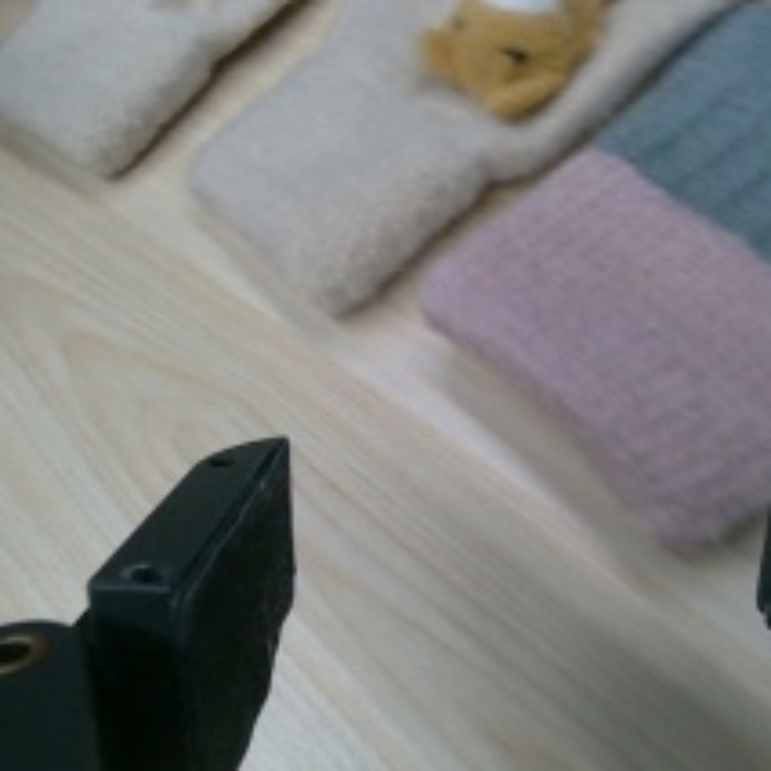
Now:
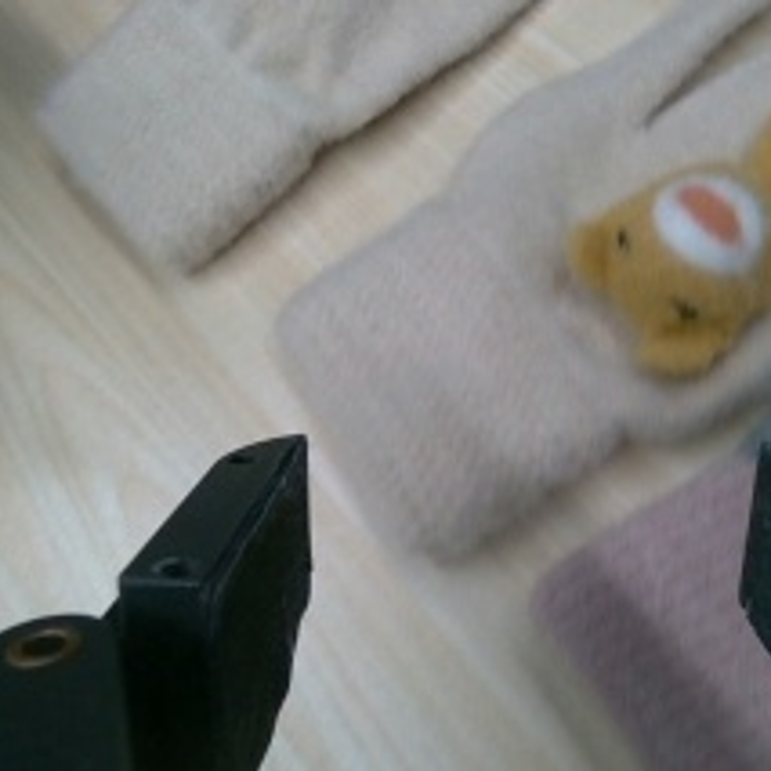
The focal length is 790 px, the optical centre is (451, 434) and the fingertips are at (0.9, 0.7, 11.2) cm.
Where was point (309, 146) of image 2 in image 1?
[205, 53]
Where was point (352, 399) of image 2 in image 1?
[252, 200]
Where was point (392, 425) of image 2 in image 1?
[285, 201]
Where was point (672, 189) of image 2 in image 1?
out of view
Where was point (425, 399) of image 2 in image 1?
[311, 179]
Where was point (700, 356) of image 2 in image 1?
[539, 92]
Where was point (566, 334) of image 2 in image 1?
[427, 114]
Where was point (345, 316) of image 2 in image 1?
[243, 148]
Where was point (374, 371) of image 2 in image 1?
[270, 176]
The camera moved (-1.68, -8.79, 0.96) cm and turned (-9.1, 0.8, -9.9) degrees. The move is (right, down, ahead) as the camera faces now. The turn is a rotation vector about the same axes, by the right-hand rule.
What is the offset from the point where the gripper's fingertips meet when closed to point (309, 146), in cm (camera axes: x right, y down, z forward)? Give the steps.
Match in image 1: (205, 53)
Lens distortion: small
With the camera's turn undone = (205, 53) rotated by (9.1, -0.8, 9.9) degrees = (255, -161)
Shift in y = -161 - 146 = -307 px
Pixels from centre = -161 - 434 = -595 px
Depth = (focal length * move down - pixels from centre * move ahead) / shift = (790 * (-8.79) - (-595) * 0.96) / (-307) = (-6944.1 - (-571.2)) / (-307) = -6372.9 / (-307) = 20.8 cm
Right of the camera = (x - centre x) * depth / focal length = (309 - 451) * 20.8 / 790 = -3.7 cm
Down from the camera = (y - centre y) * depth / focal length = (146 - 434) * 20.8 / 790 = -7.6 cm
From the fingertips = (right, down, depth) - fingertips = (-3.7, -7.6, 20.8) - (0.9, 0.7, 11.2) = (-4.6, -8.3, 9.6) cm
If I closed now, would that point be between the fingertips? no
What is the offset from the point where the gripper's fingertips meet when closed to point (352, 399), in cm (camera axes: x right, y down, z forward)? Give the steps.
Match in image 1: (252, 200)
Lens distortion: small
With the camera's turn undone = (252, 200) rotated by (9.1, -0.8, 9.9) degrees = (284, 20)
Shift in y = 20 - 399 = -379 px
Pixels from centre = 20 - 434 = -414 px
Depth = (focal length * move down - pixels from centre * move ahead) / shift = (790 * (-8.79) - (-414) * 0.96) / (-379) = (-6944.1 - (-397.44)) / (-379) = -6546.66 / (-379) = 17.3 cm
Right of the camera = (x - centre x) * depth / focal length = (352 - 451) * 17.3 / 790 = -2.2 cm
Down from the camera = (y - centre y) * depth / focal length = (399 - 434) * 17.3 / 790 = -0.8 cm
From the fingertips = (right, down, depth) - fingertips = (-2.2, -0.8, 17.3) - (0.9, 0.7, 11.2) = (-3.1, -1.5, 6.1) cm
If I closed now, would that point be between the fingertips? no
